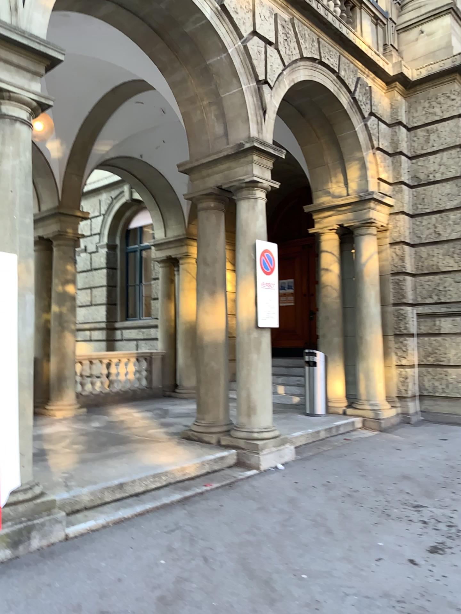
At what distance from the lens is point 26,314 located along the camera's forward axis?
373 cm

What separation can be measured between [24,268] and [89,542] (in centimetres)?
203

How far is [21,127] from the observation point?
153 inches

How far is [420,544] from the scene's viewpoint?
3594 millimetres

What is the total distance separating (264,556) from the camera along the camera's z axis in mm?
3461

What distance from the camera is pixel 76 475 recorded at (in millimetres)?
4621

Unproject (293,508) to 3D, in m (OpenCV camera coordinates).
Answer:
(0.53, 1.75, 4.28)

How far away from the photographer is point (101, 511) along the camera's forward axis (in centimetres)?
416

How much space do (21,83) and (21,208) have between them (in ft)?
3.20

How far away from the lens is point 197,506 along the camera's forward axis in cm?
436

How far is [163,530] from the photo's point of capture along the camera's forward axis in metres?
3.87

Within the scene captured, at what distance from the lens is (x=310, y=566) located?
3.32 meters

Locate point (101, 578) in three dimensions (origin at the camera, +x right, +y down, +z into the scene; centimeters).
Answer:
(-80, 174, 319)

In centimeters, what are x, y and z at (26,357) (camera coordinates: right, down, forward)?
(-148, 42, 373)
